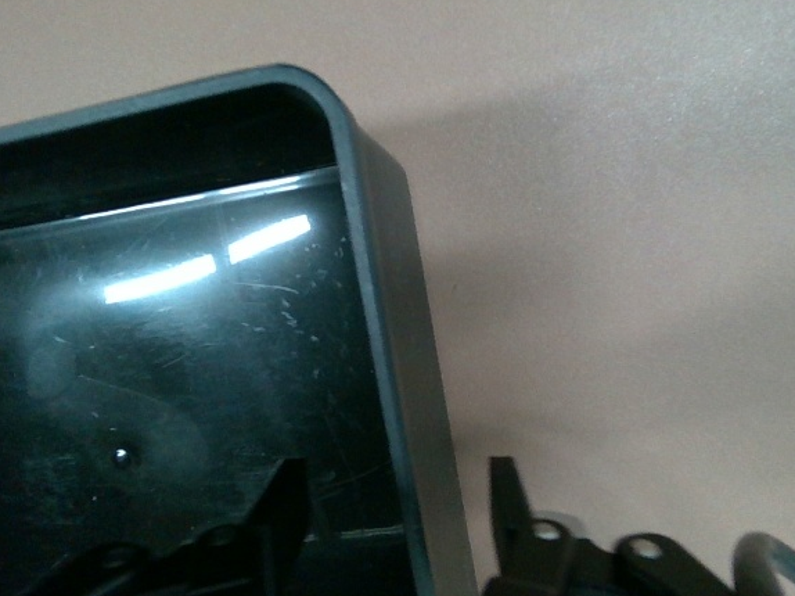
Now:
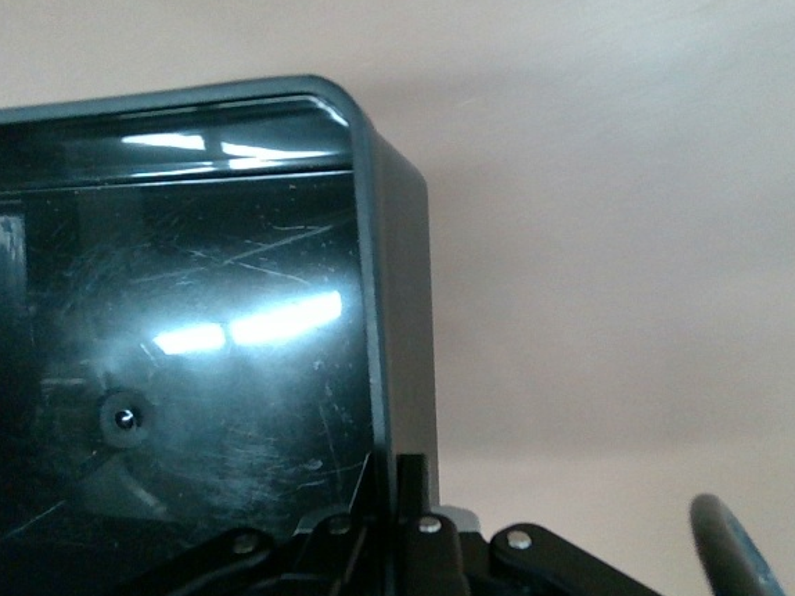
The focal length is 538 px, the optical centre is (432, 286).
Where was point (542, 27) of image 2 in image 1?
out of view
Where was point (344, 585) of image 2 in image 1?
on the gripper
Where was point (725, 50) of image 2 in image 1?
out of view
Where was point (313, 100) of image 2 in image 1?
moved
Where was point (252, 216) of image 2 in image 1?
moved
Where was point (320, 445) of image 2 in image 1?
moved
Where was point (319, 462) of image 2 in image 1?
moved
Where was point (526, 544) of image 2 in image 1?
on the gripper
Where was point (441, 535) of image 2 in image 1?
on the gripper
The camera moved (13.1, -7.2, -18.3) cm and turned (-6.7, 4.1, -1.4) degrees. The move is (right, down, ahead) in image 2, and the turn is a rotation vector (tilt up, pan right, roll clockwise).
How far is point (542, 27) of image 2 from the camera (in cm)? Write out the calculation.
Match in image 1: out of view, so can't triangulate
Depth by eye ~ 31.7 cm
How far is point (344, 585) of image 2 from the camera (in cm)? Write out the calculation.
Match in image 1: it moves with the camera, so can't triangulate
Depth by eye ~ 9.2 cm
